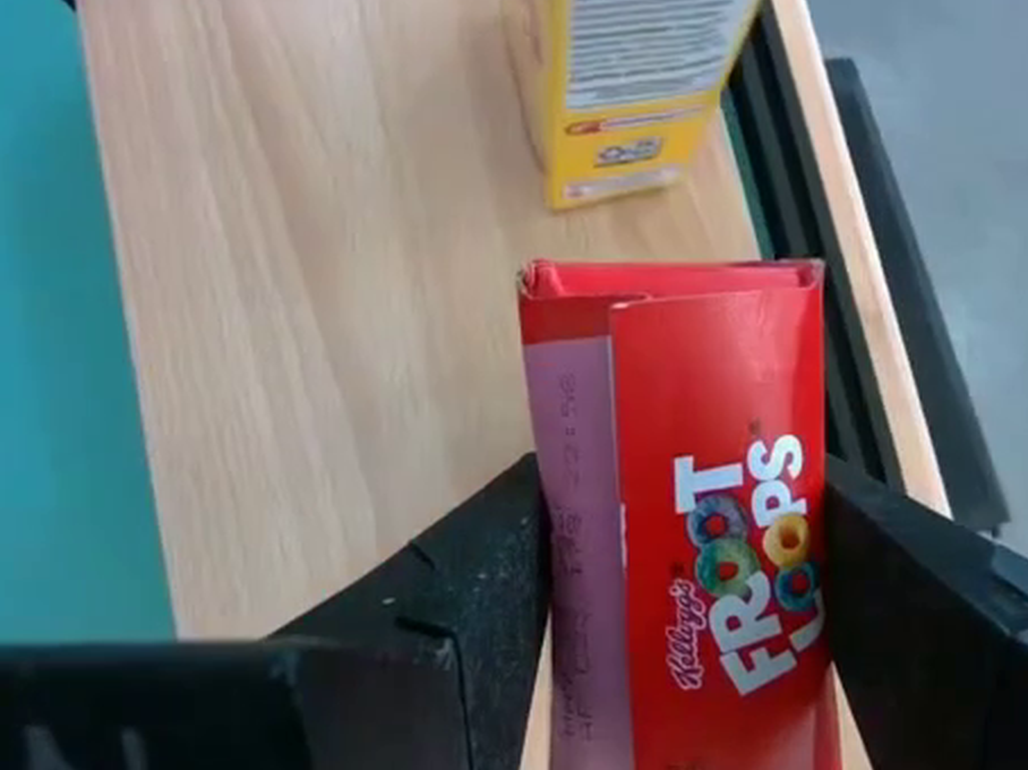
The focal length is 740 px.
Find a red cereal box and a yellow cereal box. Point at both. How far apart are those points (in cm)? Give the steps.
Red cereal box: at (671, 347), depth ≈ 8.8 cm
Yellow cereal box: at (626, 30), depth ≈ 14.2 cm
Offset in the image plane ≈ 6.2 cm
Depth offset = 14.2 - 8.8 = 5.4 cm
Distance = √(offset in the image plane² + depth offset²) = √(6.2² + 5.4²) = 8.2 cm
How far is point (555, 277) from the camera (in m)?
0.091
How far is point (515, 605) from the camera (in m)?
0.079
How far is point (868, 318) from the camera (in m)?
0.276
